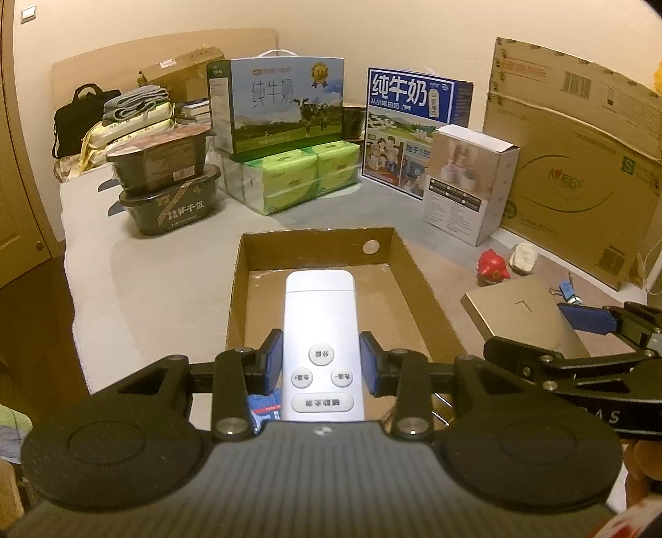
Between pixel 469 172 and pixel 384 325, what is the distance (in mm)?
302

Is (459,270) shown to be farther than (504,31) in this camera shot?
No

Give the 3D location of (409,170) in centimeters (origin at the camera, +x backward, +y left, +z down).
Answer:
(-64.3, -19.1, -20.3)

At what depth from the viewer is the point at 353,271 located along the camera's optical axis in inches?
17.38

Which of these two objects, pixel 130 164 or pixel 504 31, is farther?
pixel 504 31

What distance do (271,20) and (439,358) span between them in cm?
200.3

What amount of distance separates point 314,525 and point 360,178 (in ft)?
2.45

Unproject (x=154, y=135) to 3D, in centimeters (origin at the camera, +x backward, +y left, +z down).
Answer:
(-49.4, 32.3, -24.3)

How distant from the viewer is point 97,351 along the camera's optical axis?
1.000 ft

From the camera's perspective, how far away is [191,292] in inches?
15.73

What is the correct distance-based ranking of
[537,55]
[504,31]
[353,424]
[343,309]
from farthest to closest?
1. [504,31]
2. [537,55]
3. [343,309]
4. [353,424]

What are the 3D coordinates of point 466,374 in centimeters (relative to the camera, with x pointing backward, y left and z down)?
(-8.1, -4.2, 3.3)

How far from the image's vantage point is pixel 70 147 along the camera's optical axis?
37.29 inches

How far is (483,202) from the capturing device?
0.46 metres

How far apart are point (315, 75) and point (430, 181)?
12.42 inches

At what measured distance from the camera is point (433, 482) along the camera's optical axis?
0.140 feet

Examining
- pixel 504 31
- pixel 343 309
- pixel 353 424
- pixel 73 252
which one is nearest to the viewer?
pixel 353 424

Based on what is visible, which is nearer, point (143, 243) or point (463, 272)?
point (463, 272)

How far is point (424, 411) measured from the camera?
6.5 cm

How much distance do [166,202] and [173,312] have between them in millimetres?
224

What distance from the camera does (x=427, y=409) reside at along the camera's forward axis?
6.6 centimetres

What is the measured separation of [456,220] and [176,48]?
1.53m

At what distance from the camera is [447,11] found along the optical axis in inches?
33.86
